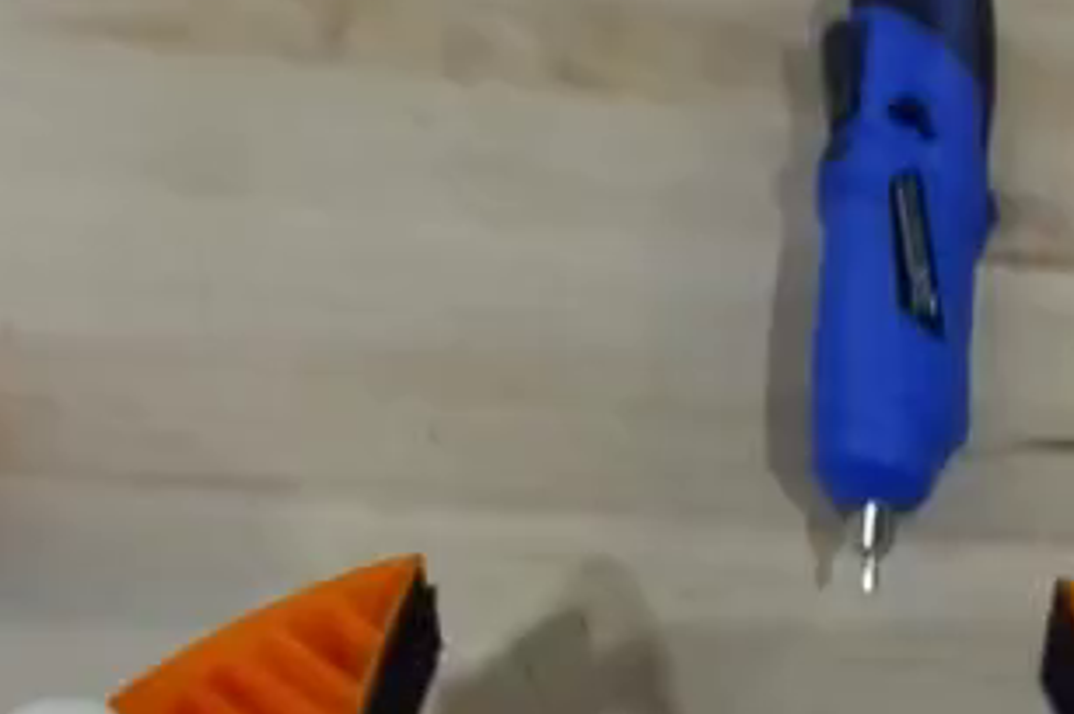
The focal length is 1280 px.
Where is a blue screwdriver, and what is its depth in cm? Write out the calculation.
Pixel: (907, 201)
Edge pixels: (824, 233), (984, 239)
Apparent size = √((984 − 824)² + (239 − 233)²) = 160 px
Real size ≈ 4.8 cm
Depth = focal length × real size ÷ apparent size = 1280 × 4.8 ÷ 160 = 38.4 cm
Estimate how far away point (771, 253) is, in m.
0.41
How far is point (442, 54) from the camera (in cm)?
40.0
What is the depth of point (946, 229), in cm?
37.1
